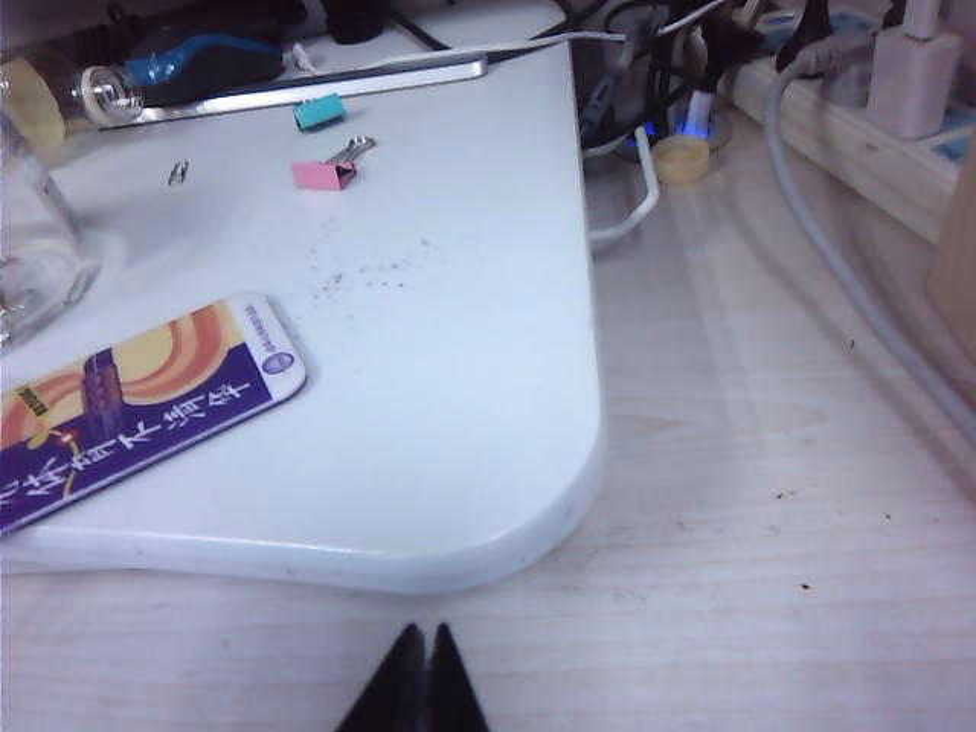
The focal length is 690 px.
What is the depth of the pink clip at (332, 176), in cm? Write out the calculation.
Real size ~ 2.8 cm
Edge pixels: (295, 176), (354, 176)
Apparent size = 354 - 295 = 59 px
Distance from the camera = focal length * real size / apparent size = 690 * 2.8 / 59 = 32.7 cm
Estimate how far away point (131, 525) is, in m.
0.192
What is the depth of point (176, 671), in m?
0.222
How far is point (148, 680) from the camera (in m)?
0.222
